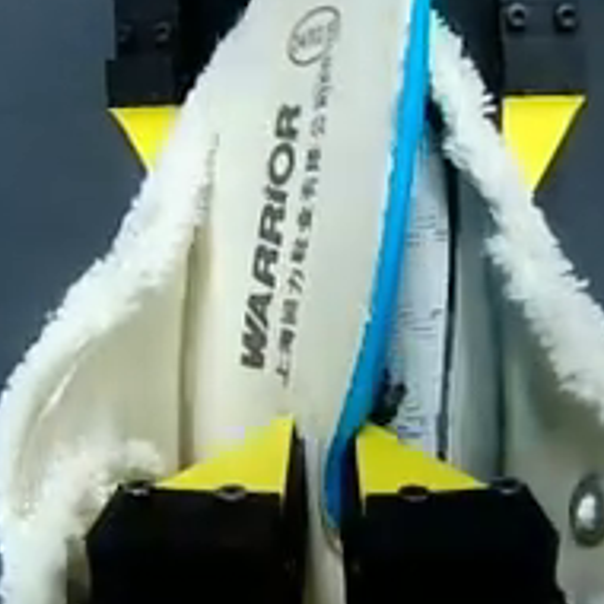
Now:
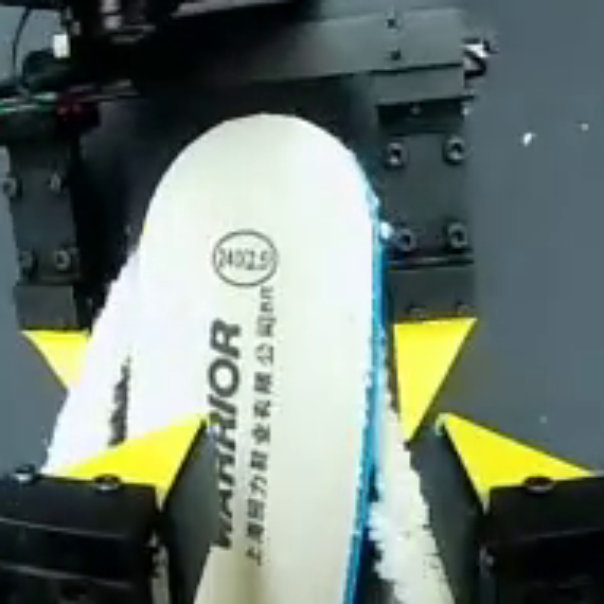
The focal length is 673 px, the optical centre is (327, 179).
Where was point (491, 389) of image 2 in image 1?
[590, 211]
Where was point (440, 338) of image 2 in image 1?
[549, 114]
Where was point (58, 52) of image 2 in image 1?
out of view
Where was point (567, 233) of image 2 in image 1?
out of view
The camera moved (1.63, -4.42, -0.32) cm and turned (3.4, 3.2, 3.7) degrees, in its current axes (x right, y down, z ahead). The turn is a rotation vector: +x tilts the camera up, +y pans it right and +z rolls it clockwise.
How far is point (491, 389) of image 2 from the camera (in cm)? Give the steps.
Match in image 1: (590, 211)
Lens distortion: too large to triangulate
Depth ~ 17.7 cm
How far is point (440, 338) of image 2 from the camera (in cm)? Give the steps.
Match in image 1: (549, 114)
Lens distortion: too large to triangulate
Depth ~ 15.1 cm
